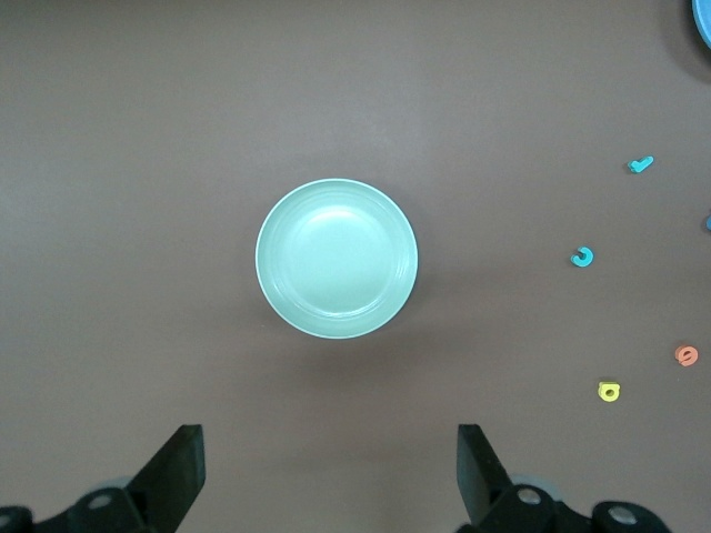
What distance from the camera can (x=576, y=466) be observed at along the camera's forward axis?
23.26 inches

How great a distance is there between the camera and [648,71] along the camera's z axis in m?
0.51

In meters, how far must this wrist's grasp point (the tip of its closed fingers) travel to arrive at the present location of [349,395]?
0.43

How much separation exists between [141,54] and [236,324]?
35.0 cm

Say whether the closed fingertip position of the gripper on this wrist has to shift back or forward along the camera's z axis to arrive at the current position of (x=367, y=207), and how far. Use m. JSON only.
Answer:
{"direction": "forward", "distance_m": 0.367}

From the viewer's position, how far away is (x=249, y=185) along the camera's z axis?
53.7 cm

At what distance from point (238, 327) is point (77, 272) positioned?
0.22 meters

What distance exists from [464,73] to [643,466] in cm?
58.0

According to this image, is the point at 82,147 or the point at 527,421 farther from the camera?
the point at 527,421

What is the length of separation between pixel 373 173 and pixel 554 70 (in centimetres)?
25.0

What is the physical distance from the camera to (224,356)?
22.50 inches

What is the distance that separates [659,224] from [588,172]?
0.379ft

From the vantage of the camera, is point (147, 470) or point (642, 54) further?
point (642, 54)

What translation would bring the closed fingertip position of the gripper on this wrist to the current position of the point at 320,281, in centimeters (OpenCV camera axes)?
(-3.9, -4.9, 38.4)

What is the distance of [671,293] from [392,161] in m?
0.40

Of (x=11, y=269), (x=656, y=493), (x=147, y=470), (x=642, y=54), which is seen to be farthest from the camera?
(x=656, y=493)

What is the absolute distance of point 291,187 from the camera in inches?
21.16

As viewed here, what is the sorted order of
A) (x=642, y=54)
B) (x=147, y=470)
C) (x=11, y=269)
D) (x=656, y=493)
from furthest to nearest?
(x=656, y=493) → (x=11, y=269) → (x=642, y=54) → (x=147, y=470)

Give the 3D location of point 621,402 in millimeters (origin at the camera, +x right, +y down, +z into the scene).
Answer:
(355, 178, 577)

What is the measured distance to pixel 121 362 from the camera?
57.4 centimetres

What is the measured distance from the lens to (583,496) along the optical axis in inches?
23.52

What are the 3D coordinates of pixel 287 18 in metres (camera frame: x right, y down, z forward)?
(-0.085, -0.301, 0.508)

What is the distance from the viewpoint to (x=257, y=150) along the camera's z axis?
0.53m

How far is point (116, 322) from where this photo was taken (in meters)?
0.56

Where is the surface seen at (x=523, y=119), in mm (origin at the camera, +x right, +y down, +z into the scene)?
(201, -186, 523)

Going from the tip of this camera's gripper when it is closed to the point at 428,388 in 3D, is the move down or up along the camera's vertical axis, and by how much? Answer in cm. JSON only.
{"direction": "down", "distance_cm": 9.4}

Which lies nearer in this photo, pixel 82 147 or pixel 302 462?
pixel 82 147
